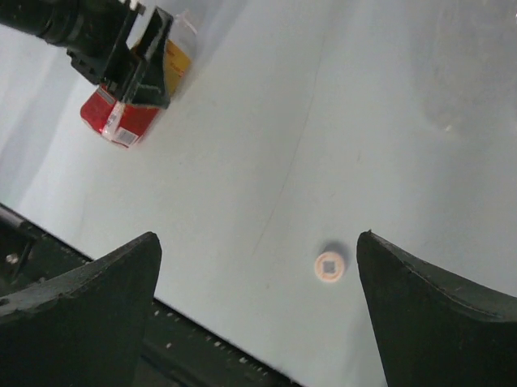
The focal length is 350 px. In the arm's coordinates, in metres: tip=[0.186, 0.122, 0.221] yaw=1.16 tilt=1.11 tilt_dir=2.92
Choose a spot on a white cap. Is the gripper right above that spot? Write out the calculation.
White cap: at (329, 265)
Spot straight below the gripper: (340, 250)
Gap right in the picture: about -0.010 m
Gap up in the picture: about -0.015 m
Picture right, in the arm's axes = (cos(yaw), sin(yaw)) = (cos(1.16), sin(1.16)) = (0.399, 0.917)
Picture up, in the arm's axes = (-sin(yaw), cos(yaw)) = (-0.917, 0.399)
Move = gap right * picture right + gap up * picture up = -0.010 * (0.399, 0.917) + (-0.015) * (-0.917, 0.399) = (0.010, -0.015) m
Target = tip + move = (0.186, 0.122) + (0.010, -0.015) = (0.196, 0.107) m
Distance to move = sqrt(0.010^2 + (-0.015)^2) = 0.018 m
Lined up (within 0.02 m)? 0.018 < 0.02, so yes
